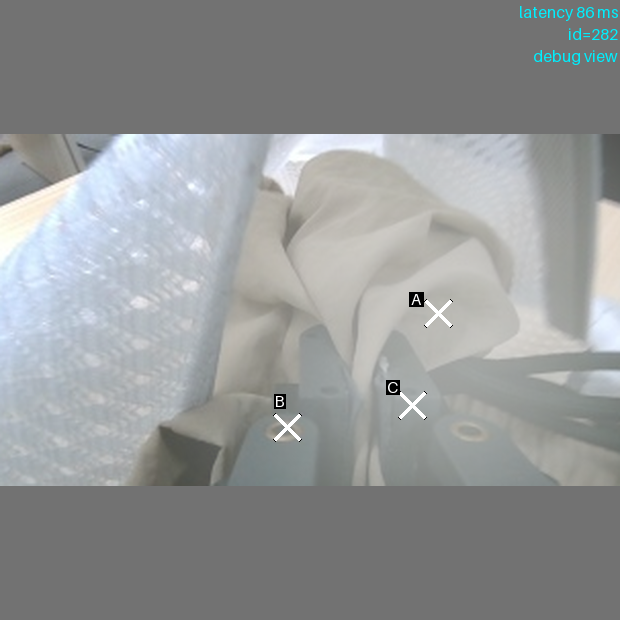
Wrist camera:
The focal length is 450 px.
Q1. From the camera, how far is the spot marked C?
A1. about 74 mm

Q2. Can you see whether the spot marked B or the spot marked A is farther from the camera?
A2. the spot marked A

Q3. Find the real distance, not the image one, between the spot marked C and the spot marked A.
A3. about 33 mm

